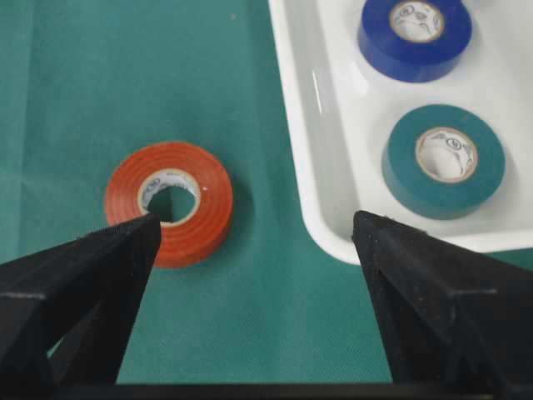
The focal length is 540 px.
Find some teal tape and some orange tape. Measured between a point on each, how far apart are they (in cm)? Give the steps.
Teal tape: at (435, 197), depth: about 31.0 cm
Orange tape: at (181, 164), depth: about 31.9 cm
Offset across the image: about 14.8 cm
Depth offset = 31.9 - 31.0 = 0.9 cm
Total distance = sqrt(offset across the image^2 + depth offset^2) = sqrt(14.8^2 + 0.9^2) = 14.8 cm
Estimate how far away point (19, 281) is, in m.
0.097
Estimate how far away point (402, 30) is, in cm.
36.9
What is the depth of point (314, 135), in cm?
33.9
